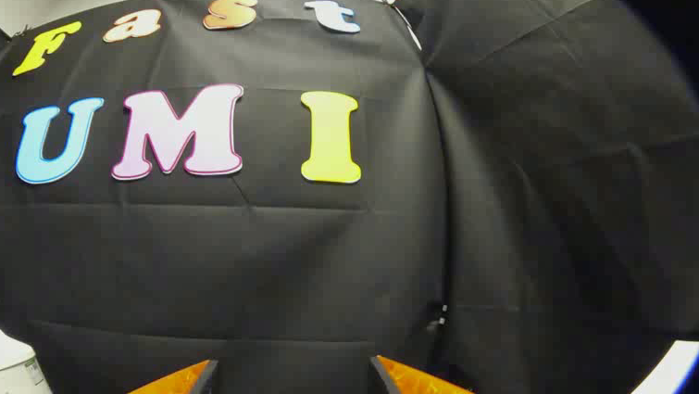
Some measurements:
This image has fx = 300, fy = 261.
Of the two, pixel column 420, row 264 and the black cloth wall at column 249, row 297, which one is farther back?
Pixel column 420, row 264.
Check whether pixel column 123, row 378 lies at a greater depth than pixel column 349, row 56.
No.
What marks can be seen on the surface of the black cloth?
The black cloth has creases and fold lines running across it.
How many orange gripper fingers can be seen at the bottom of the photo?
There are two orange gripper fingers.
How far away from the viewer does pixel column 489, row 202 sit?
85.2 cm.
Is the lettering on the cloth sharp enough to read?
Yes, the letters are clear enough to read.
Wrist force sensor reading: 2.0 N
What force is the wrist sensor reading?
The wrist force sensor reads 2.0 N.
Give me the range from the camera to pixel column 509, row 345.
67.9 cm.
